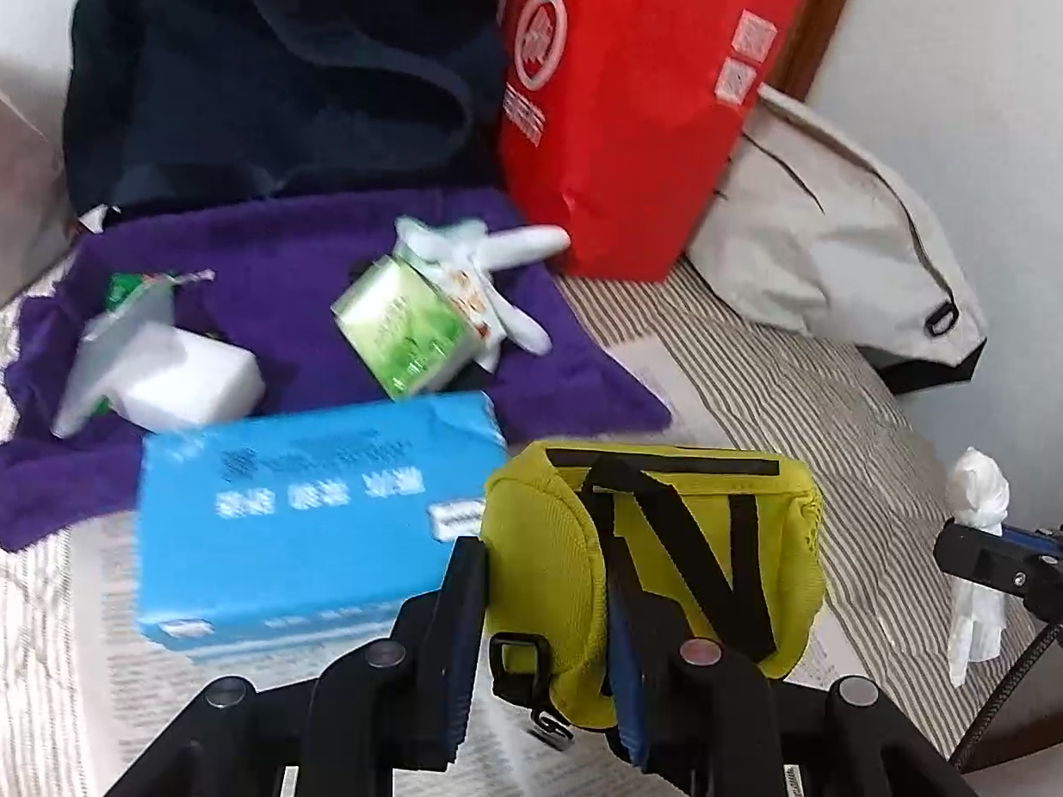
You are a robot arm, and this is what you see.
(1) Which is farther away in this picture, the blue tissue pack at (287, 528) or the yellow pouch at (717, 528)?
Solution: The blue tissue pack
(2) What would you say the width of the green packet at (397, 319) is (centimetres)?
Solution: 5.6 centimetres
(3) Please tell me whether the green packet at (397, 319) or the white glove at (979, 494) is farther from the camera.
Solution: The green packet
